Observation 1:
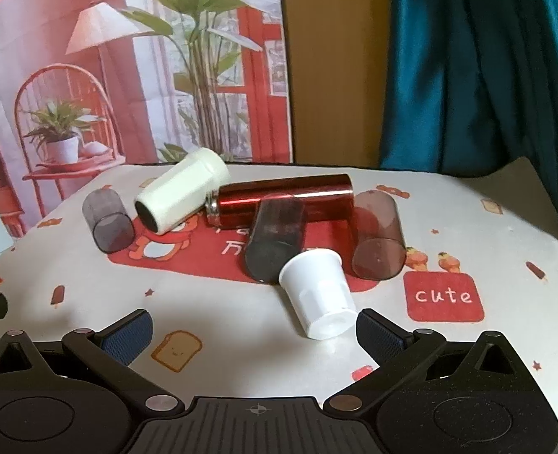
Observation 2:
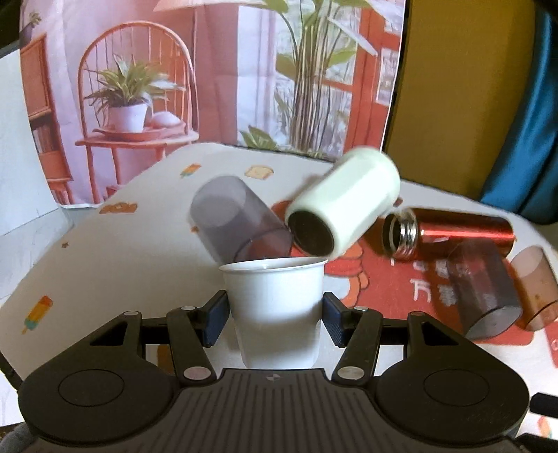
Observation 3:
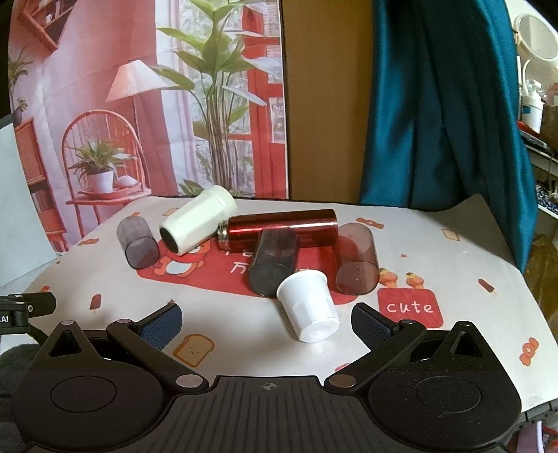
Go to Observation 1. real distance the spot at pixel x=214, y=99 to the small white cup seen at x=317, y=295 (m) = 0.665
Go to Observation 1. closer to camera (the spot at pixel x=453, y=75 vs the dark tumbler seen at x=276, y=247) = dark tumbler seen at x=276, y=247
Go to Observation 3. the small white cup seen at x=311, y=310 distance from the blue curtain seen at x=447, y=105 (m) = 0.457
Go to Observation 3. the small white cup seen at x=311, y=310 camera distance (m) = 0.273
